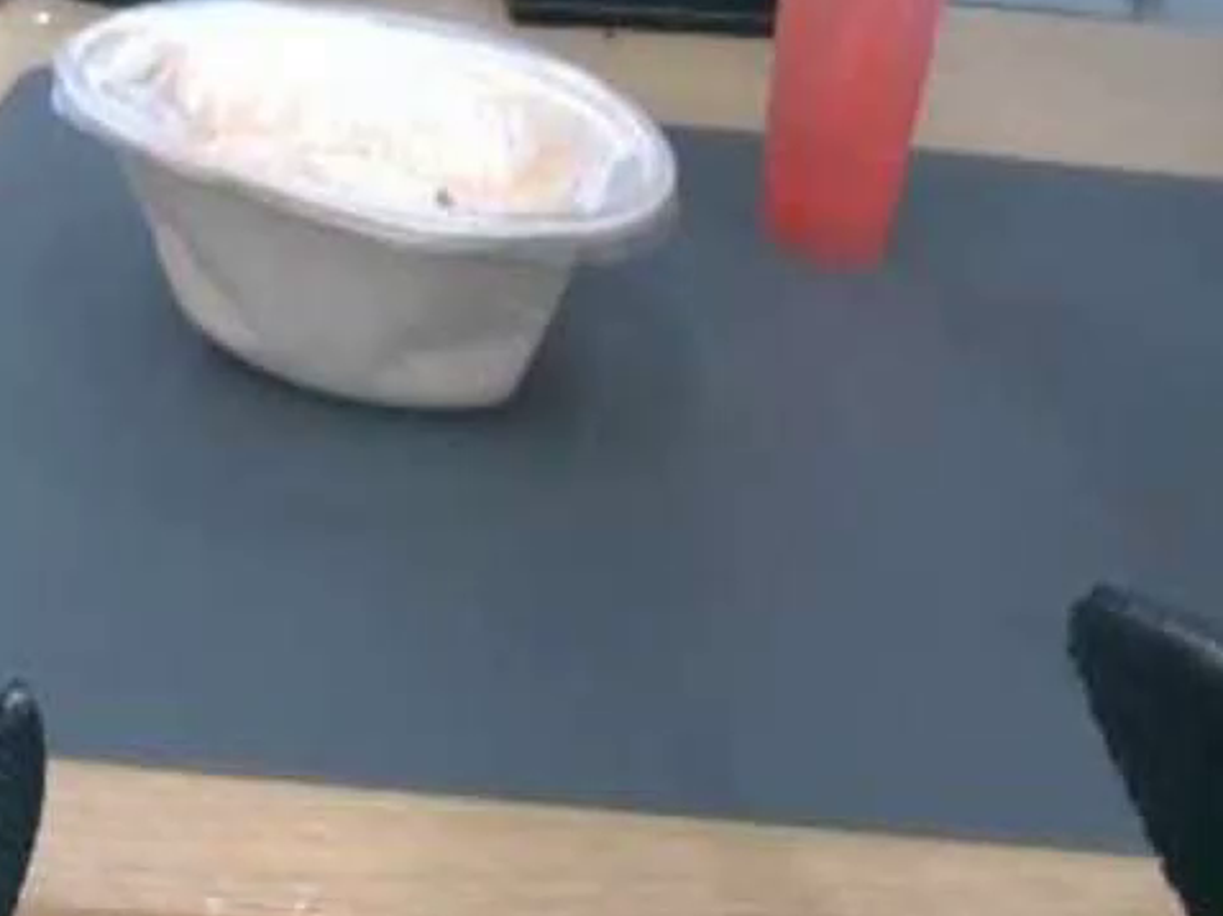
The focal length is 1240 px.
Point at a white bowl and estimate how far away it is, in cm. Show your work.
Pixel: (436, 221)
Opposite edges: (122, 162), (626, 252)
Span in the image = √((626 − 122)² + (252 − 162)²) = 512 px
Physical span ≈ 15.4 cm
Depth = focal length × physical span / span in the image = 1240 × 15.4 / 512 = 37.3 cm
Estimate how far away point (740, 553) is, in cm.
36.6
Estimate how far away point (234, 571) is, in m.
0.344
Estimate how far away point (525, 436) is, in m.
0.405
